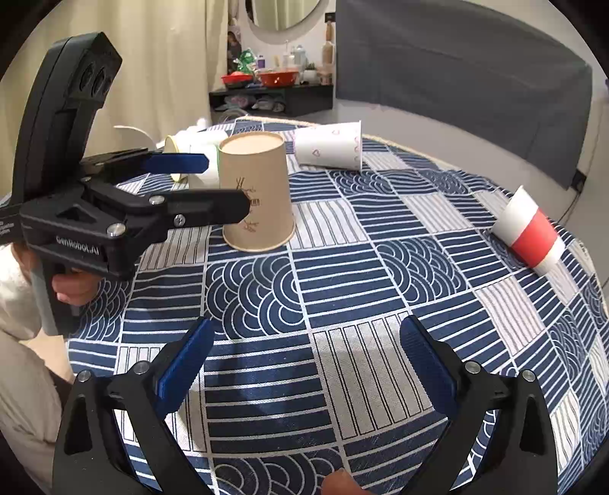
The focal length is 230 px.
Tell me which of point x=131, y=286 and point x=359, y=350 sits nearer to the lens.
point x=359, y=350
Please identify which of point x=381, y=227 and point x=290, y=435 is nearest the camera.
point x=290, y=435
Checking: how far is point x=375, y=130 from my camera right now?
92.7 centimetres
